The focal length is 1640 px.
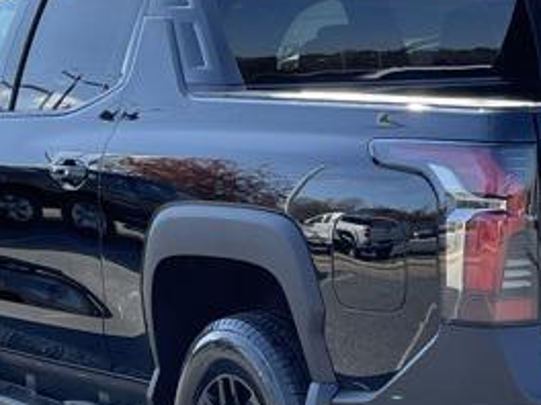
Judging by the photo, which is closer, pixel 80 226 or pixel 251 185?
pixel 251 185

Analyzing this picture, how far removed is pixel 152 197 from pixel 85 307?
0.65 m

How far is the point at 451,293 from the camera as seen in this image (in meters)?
3.90

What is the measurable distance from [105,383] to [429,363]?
1.84m

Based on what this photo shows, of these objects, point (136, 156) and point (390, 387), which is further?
point (136, 156)

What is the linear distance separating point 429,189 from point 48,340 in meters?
2.28

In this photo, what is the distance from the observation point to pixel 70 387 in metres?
5.76

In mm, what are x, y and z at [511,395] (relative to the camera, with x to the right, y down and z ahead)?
(571, 460, 3849)

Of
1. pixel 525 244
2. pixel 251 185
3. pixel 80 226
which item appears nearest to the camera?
pixel 525 244

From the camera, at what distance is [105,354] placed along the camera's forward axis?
5.51 metres

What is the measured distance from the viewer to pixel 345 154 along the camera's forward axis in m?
4.25

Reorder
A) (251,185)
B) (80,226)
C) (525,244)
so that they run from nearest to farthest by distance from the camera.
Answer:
(525,244)
(251,185)
(80,226)

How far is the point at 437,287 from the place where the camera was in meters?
3.93

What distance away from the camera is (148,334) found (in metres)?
5.21

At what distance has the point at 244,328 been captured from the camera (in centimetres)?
469

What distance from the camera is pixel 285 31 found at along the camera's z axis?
5586mm

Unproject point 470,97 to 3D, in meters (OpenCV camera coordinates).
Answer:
(0.72, -0.38, 5.86)

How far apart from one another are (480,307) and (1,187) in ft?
8.50

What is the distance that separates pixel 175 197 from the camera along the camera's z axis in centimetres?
496

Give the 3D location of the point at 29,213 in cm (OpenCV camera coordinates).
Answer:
(-84, 4, 581)

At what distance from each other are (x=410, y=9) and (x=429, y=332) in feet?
7.15

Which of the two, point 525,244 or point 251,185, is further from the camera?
point 251,185

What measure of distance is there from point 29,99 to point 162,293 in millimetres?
1258
